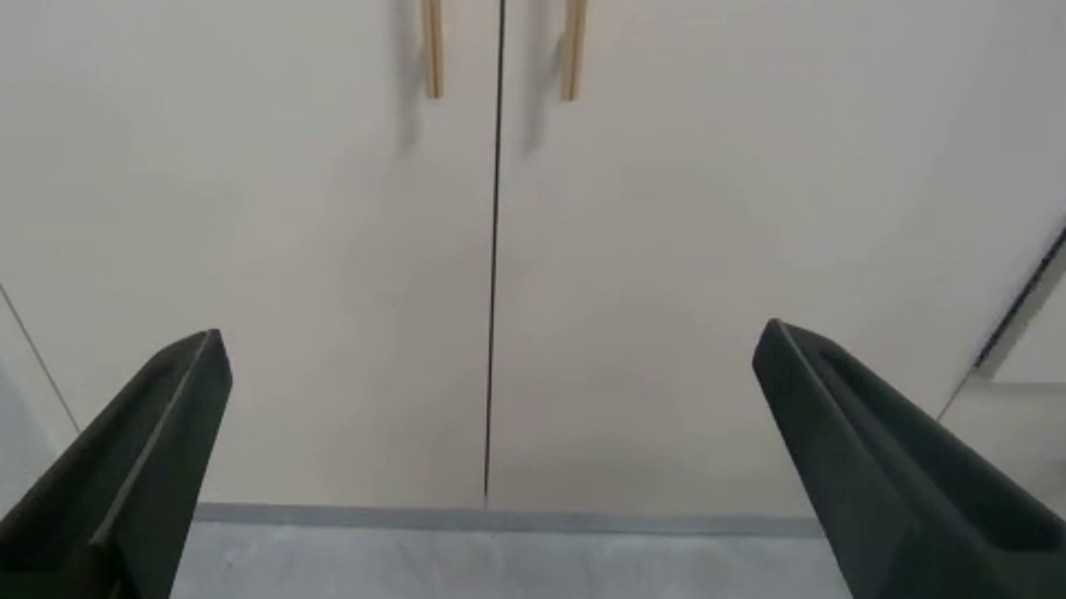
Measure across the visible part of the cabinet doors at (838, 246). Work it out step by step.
Physical span ≈ 37.9 cm
Edge pixels: (499, 246), (1047, 246)
Apparent span = 1047 − 499 = 548 px
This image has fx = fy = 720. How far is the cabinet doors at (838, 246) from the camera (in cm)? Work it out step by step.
Depth = focal length × physical span ÷ apparent span = 720 × 37.9 ÷ 548 = 49.8 cm
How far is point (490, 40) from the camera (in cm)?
41.5
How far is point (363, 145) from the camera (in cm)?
46.4
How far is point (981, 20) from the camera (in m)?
0.390
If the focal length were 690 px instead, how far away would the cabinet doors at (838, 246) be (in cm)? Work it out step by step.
Depth = focal length × physical span ÷ apparent span = 690 × 37.9 ÷ 548 = 47.7 cm
